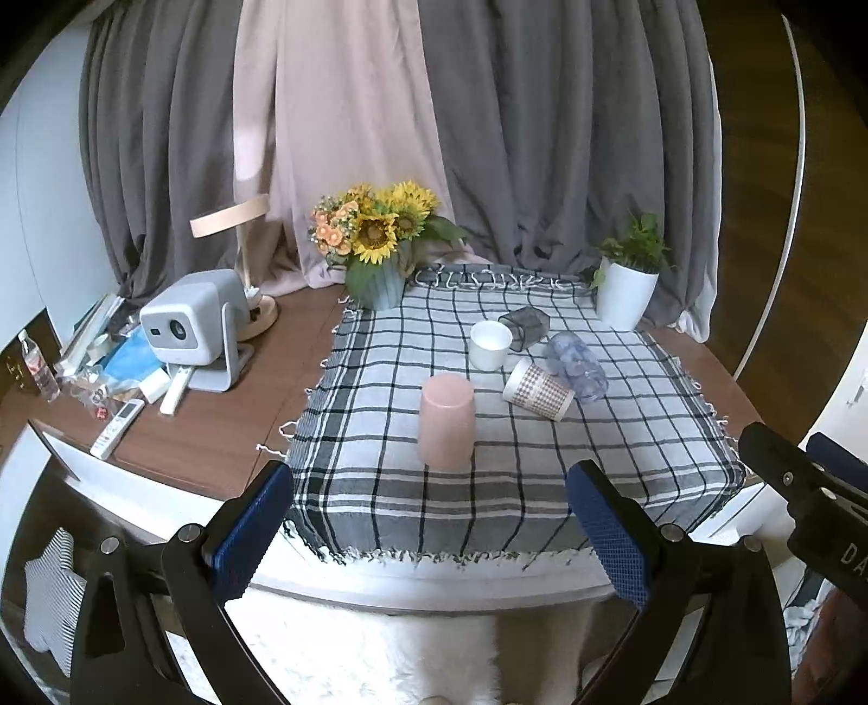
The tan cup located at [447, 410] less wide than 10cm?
yes

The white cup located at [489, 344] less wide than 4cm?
no

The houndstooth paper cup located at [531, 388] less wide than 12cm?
yes

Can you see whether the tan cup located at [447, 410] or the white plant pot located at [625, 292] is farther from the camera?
white plant pot

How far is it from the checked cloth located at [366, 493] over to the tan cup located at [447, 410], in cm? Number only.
14.1

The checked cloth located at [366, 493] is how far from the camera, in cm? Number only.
36.9

